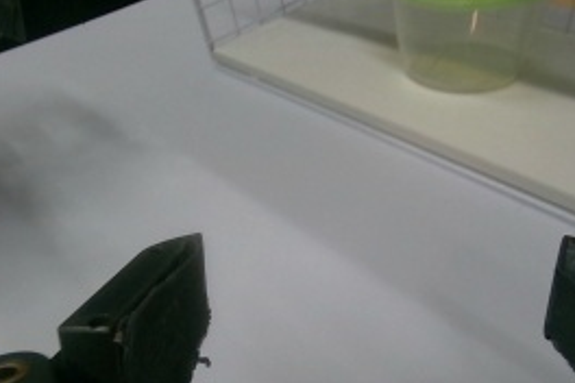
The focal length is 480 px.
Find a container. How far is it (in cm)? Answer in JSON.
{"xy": [465, 20], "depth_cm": 24.6}
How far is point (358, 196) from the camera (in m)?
0.253
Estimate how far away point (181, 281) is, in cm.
7.9
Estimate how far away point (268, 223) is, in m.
0.247
